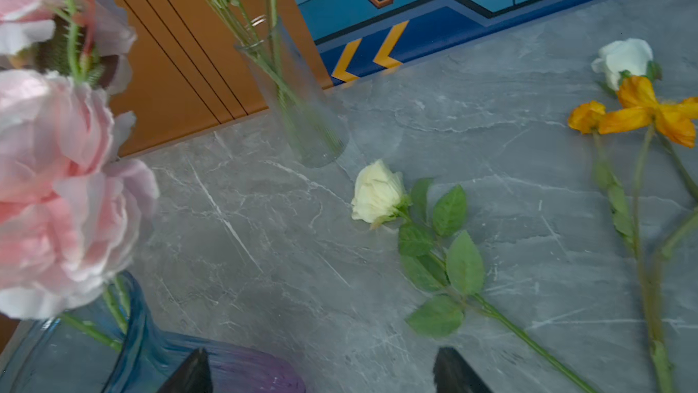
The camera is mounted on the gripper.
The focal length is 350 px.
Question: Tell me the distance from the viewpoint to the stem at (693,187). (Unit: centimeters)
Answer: Along the camera's viewing axis, the stem at (693,187) is 30.4 cm out.

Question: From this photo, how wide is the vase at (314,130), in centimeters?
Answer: The vase at (314,130) is approximately 7.3 cm in width.

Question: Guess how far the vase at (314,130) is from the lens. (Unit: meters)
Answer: The vase at (314,130) has a depth from the camera of 0.501 m.

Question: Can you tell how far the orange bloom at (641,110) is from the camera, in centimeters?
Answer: In camera coordinates, the orange bloom at (641,110) has a depth of 30.8 cm.

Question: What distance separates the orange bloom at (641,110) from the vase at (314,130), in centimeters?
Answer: The distance from the orange bloom at (641,110) to the vase at (314,130) is 35.2 cm.

